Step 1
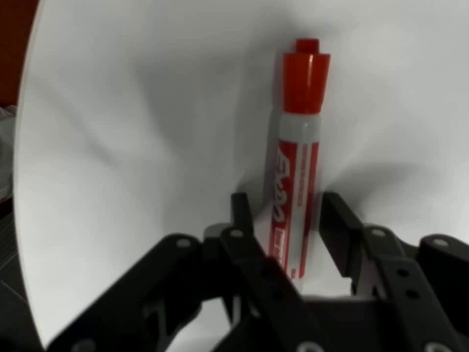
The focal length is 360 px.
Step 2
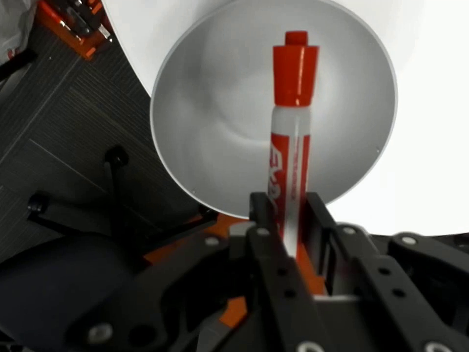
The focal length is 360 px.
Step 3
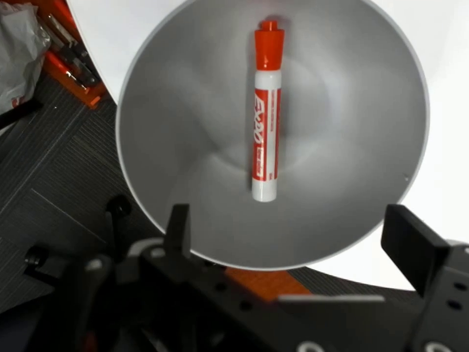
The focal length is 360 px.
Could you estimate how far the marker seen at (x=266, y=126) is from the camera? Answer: Around 22.9 centimetres
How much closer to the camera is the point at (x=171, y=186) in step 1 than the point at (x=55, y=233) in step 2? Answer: 118.4 centimetres
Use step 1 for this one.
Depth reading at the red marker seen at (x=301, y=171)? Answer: Around 15.0 centimetres
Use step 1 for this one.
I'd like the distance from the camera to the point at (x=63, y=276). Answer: Around 18.0 centimetres
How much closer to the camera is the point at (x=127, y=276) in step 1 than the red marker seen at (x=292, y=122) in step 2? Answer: 4.4 centimetres
